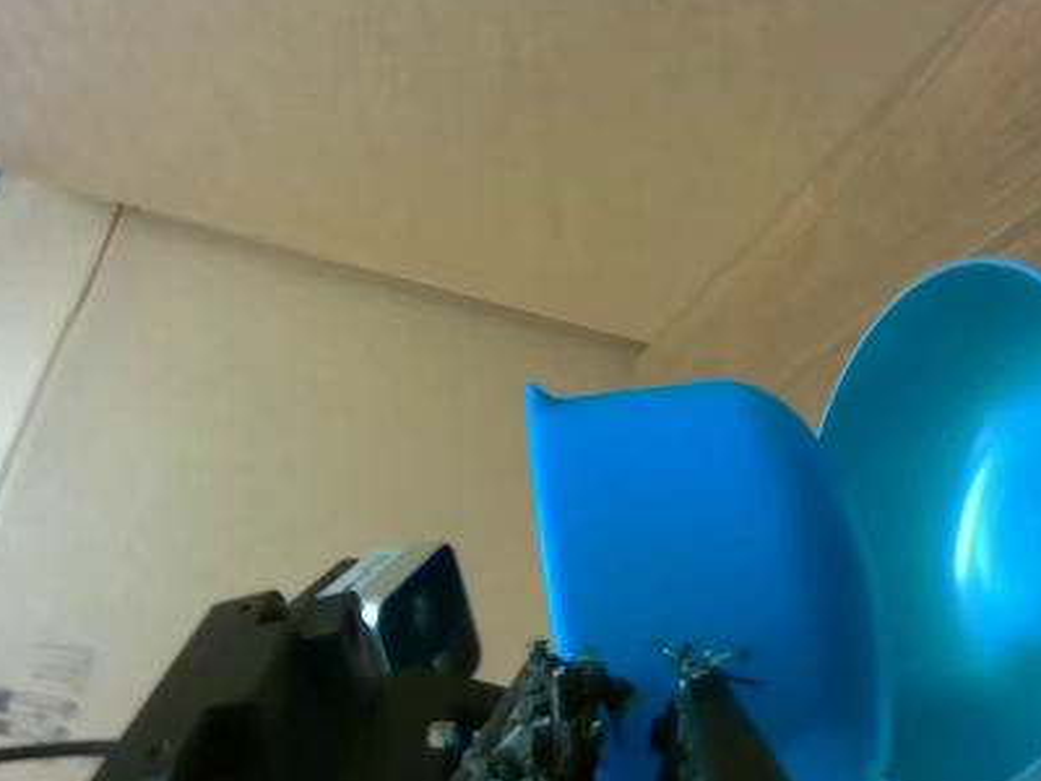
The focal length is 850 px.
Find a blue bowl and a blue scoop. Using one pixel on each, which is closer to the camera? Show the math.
Blue bowl: pixel (1024, 443), depth ≈ 31.3 cm
Blue scoop: pixel (698, 550), depth ≈ 11.3 cm
Comparison: 11.3 < 31.3
Answer: blue scoop
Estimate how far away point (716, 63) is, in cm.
57.1
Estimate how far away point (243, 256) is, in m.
0.96
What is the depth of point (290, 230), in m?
0.87
